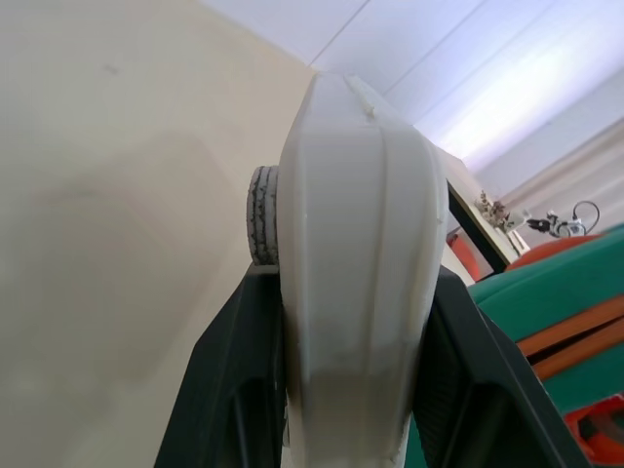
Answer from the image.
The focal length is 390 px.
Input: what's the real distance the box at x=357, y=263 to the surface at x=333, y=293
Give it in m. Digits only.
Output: 0.006
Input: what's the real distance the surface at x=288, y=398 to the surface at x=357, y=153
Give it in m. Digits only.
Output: 0.047
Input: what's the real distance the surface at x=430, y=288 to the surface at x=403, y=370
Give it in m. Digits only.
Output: 0.016
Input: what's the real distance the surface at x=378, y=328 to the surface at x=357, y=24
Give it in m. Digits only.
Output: 0.710
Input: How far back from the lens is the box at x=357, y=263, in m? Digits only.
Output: 0.060
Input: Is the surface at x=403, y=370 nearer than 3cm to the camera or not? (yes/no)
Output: no
